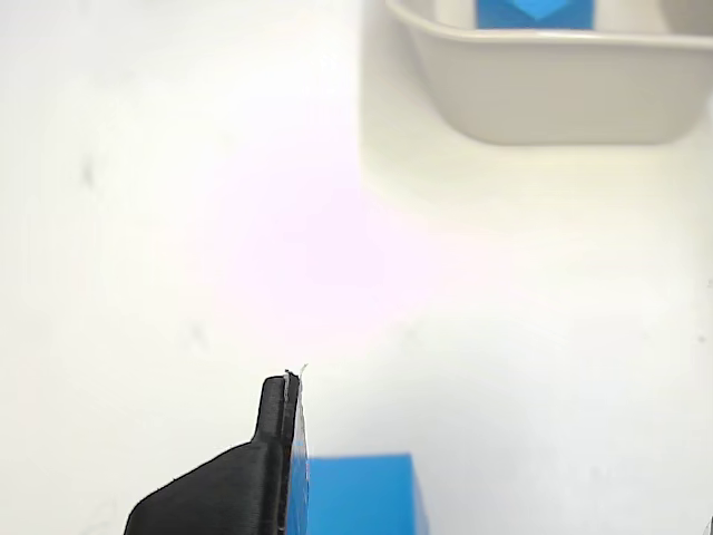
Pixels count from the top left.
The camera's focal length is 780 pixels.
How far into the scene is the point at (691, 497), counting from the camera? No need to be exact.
282 millimeters
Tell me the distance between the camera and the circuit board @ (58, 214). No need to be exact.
not in this picture
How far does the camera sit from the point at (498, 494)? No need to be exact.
295 millimeters
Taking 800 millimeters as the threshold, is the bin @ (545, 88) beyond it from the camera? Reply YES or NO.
NO
